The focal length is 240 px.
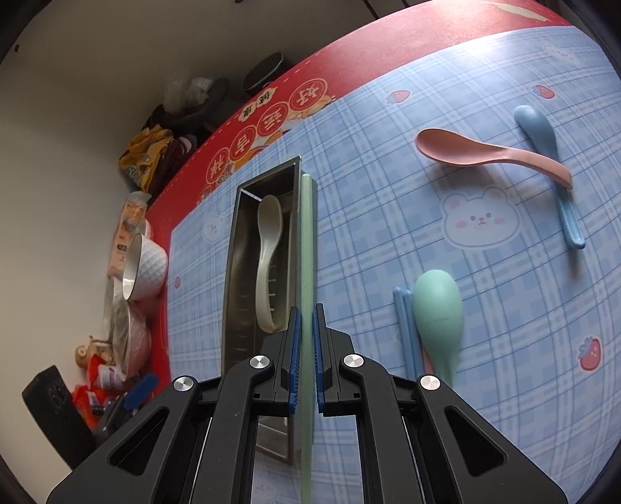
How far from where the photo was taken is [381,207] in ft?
0.68

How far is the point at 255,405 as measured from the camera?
0.06 meters

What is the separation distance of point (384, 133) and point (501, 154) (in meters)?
0.12

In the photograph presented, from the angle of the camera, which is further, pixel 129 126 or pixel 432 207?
pixel 129 126

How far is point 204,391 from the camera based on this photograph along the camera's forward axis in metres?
0.07

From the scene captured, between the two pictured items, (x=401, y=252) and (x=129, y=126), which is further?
(x=129, y=126)

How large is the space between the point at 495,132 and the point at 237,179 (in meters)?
0.35

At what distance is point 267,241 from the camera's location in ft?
0.86

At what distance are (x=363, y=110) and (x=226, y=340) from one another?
0.30 metres

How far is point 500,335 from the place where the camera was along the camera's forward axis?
12.4 cm

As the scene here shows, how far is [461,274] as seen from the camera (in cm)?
15.3

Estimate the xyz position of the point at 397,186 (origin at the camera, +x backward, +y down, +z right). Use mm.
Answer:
(-203, -59, 78)

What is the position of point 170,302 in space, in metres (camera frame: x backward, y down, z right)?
(-0.403, 0.096, -0.267)

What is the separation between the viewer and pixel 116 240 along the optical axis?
23.10 inches

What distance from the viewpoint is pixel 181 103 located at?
779 mm

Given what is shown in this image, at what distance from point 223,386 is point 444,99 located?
0.29 m

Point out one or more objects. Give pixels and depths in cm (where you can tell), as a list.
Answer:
- mint green spoon [438,311]: 14.3 cm
- blue spoon [546,146]
- long pale green chopstick [307,248]: 17.0 cm
- pink spoon [487,156]: 14.5 cm

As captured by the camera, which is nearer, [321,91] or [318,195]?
[318,195]
